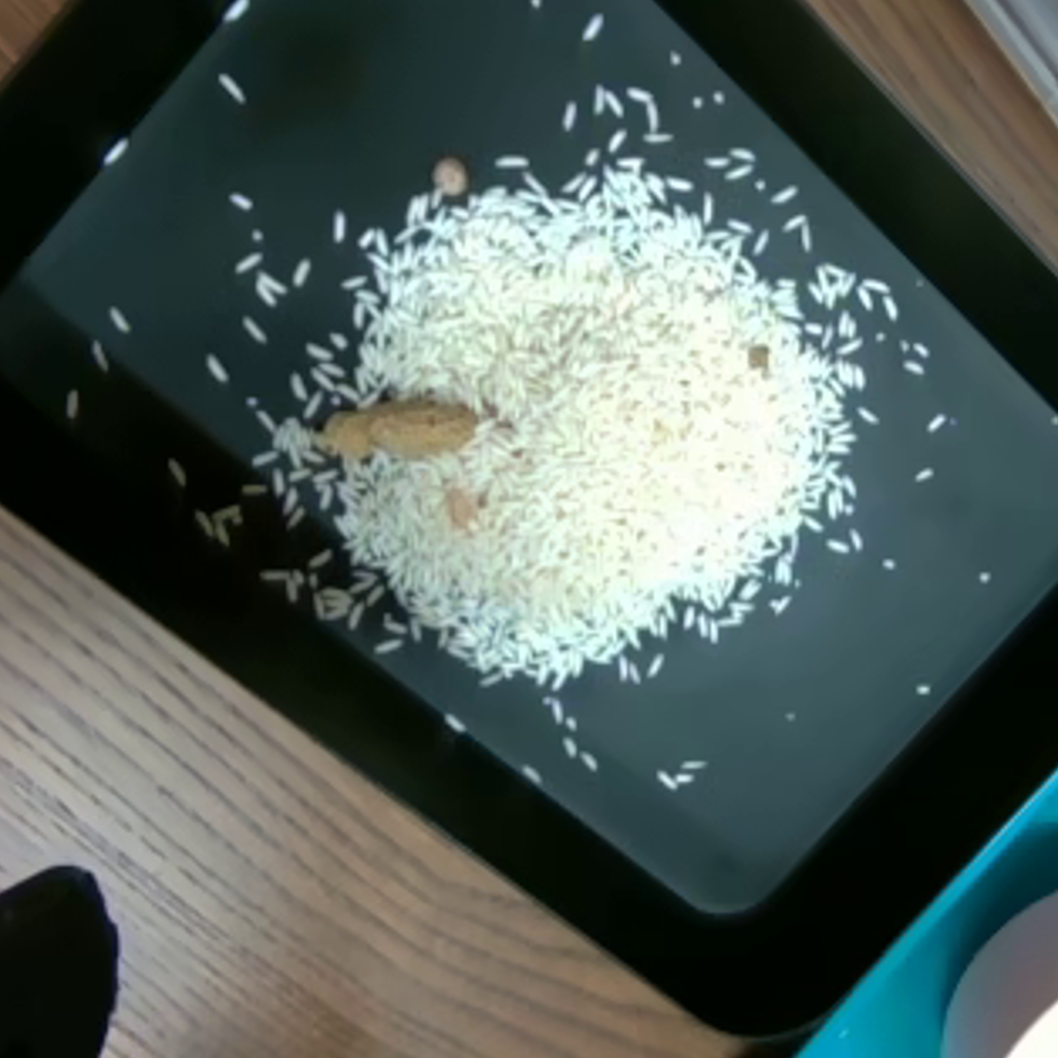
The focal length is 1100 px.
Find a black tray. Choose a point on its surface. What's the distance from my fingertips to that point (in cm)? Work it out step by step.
Where the fingertips would meet: at (628, 929), depth ≈ 9.5 cm
Black tray: at (746, 881), depth ≈ 30.4 cm
Forward = object depth - fingertip depth = 30.4 - 9.5 = 20.9 cm
Right of the fingertips ≈ 3.1 cm
Down from the fingertips ≈ 6.1 cm
Straight-line distance = √(forward² + right² + down²) = √(20.9² + 3.1² + 6.1²) = 22.0 cm
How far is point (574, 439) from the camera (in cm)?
26.5
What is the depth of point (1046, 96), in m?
0.27
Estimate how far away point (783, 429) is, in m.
0.28
